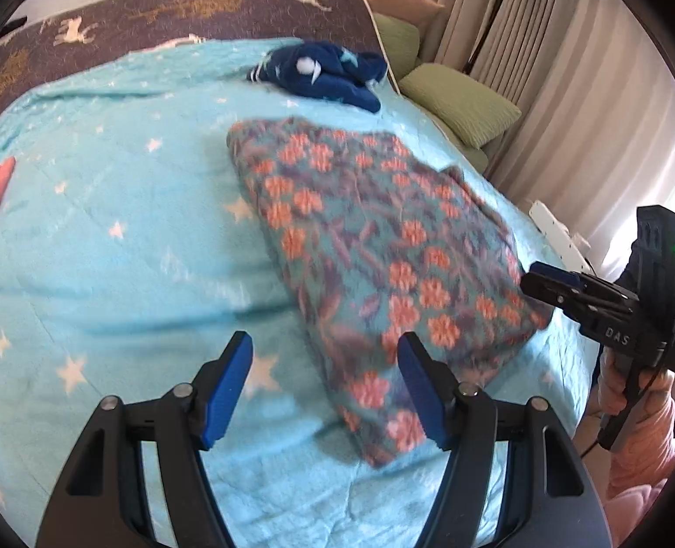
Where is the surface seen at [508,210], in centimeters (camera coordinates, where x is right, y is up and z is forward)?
(36.3, 13.2, 47.0)

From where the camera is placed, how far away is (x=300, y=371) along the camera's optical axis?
0.136 m

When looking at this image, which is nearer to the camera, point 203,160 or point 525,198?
point 203,160

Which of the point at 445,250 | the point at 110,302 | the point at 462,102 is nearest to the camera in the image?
the point at 110,302

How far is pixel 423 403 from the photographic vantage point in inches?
3.09

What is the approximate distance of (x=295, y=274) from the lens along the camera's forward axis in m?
0.145

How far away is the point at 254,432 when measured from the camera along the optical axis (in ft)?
0.358

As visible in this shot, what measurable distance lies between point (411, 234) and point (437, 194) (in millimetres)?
65

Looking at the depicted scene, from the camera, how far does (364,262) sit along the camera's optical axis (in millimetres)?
143

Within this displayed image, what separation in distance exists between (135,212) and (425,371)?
216 millimetres

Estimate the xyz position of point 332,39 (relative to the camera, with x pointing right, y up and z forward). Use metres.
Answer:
(-0.005, 0.874, 0.715)

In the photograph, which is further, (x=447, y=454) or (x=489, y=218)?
(x=489, y=218)

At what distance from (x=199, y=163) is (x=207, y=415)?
226 millimetres

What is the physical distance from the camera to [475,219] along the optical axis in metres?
0.200

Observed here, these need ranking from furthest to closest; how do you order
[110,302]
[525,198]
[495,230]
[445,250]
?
[525,198], [495,230], [445,250], [110,302]

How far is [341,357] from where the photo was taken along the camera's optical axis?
12.1 cm

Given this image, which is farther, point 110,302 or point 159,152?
point 159,152

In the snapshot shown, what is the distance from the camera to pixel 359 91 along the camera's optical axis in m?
0.397

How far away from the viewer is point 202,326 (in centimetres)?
13.4

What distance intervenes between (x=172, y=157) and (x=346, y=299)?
222mm

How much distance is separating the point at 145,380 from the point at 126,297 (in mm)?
53

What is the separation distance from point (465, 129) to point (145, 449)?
107.7 centimetres

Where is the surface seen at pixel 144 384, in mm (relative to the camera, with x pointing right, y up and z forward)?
(-99, -58, 104)
